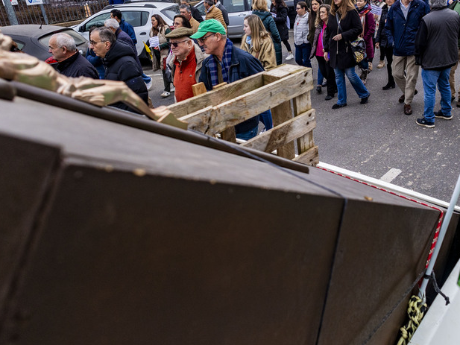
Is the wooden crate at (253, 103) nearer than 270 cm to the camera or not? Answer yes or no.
no
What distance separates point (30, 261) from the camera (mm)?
around 1447 mm
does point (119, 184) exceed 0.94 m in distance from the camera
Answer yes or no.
yes
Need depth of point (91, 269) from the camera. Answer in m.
around 1.506 m
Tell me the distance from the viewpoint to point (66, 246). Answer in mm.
around 1472 mm
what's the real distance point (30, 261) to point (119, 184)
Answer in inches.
around 12.6 in
